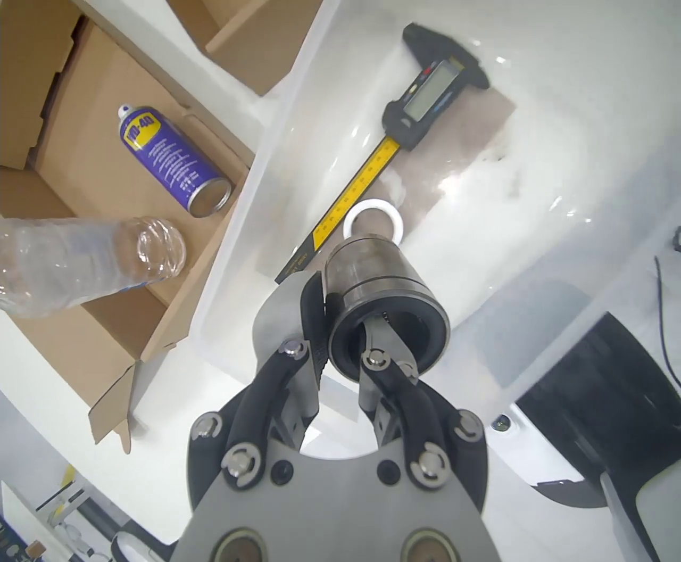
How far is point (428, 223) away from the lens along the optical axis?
0.213 m

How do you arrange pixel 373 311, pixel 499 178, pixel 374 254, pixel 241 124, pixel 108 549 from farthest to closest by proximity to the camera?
pixel 108 549
pixel 241 124
pixel 499 178
pixel 374 254
pixel 373 311

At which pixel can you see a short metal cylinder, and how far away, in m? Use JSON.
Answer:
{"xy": [380, 283], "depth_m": 0.114}

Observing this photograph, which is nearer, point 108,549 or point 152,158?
point 152,158

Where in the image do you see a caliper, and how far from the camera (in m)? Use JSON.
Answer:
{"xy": [420, 100], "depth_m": 0.175}

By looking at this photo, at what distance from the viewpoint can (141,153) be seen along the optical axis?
0.659ft

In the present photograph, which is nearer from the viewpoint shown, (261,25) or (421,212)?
(261,25)

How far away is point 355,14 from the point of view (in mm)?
182

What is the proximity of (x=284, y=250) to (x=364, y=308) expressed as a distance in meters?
0.156

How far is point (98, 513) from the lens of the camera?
1.935m

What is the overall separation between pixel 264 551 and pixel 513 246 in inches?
9.47

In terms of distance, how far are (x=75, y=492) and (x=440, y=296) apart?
10.670 feet

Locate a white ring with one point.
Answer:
(395,223)

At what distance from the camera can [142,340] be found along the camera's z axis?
10.05 inches

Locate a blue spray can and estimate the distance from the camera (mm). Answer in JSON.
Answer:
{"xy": [168, 159], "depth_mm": 199}

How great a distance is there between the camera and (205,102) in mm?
224

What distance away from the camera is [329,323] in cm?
12.1

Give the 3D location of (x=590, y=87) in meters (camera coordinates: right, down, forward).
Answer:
(0.186, -0.150, 0.163)

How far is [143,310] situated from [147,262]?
3.11 inches

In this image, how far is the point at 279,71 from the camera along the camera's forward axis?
0.196 metres

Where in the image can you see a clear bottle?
(80,261)

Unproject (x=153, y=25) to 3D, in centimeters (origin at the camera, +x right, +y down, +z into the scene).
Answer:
(-17.2, -25.2, 21.3)

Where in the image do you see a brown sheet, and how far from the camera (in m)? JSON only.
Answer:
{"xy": [468, 133], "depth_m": 0.189}
